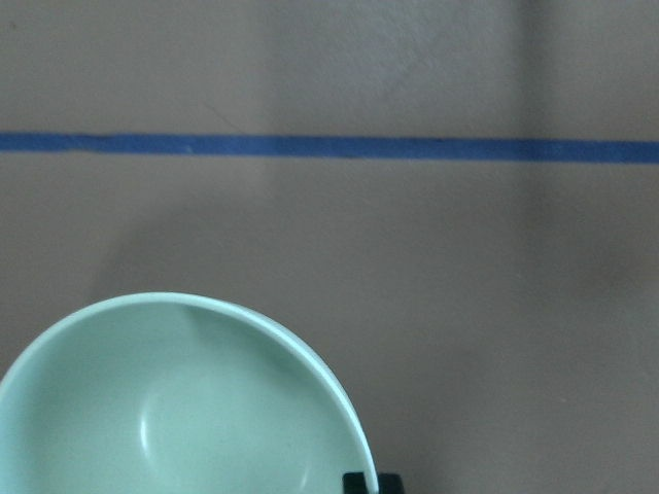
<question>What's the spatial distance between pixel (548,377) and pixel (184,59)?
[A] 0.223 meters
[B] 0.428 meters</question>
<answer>[A]</answer>
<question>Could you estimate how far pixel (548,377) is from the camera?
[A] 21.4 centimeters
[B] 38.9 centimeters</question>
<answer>[A]</answer>
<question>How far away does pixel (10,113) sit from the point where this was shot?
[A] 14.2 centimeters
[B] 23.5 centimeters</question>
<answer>[B]</answer>
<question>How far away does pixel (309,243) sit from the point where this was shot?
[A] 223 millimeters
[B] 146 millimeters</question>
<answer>[A]</answer>
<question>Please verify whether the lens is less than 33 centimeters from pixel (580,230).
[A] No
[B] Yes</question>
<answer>[B]</answer>
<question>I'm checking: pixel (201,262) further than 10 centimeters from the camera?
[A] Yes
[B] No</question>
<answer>[A]</answer>
